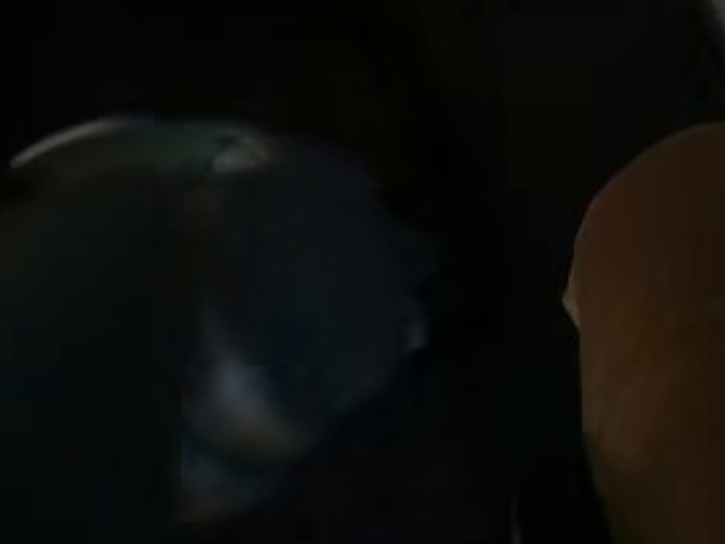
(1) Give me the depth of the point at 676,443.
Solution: 7.5 centimetres
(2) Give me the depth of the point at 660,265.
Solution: 9.4 centimetres
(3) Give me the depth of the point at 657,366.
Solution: 8.4 centimetres
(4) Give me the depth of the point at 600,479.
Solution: 8.0 centimetres
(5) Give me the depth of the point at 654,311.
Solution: 8.9 centimetres
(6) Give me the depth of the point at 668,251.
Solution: 9.4 centimetres
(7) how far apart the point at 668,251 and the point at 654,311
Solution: 0.8 centimetres
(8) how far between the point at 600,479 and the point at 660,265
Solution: 2.3 centimetres
